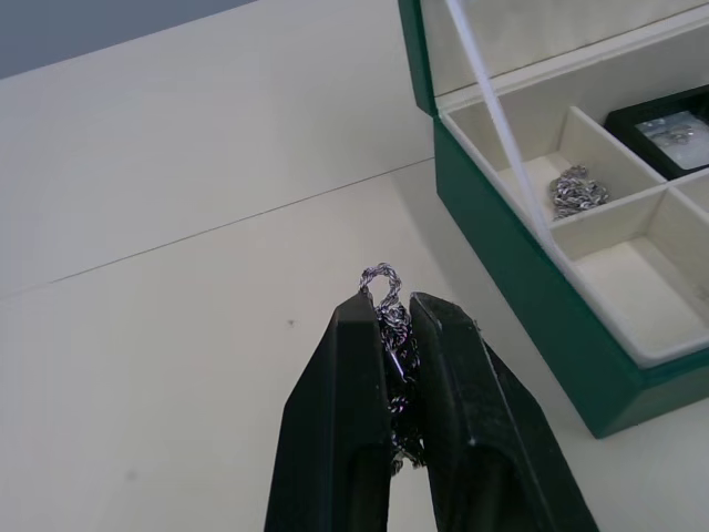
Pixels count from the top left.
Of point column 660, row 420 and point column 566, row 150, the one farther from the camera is point column 566, row 150.
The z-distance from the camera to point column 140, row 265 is 30.6 centimetres.
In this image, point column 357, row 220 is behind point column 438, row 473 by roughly 21.5 centimetres.
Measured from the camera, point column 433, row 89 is 23.6 centimetres away.
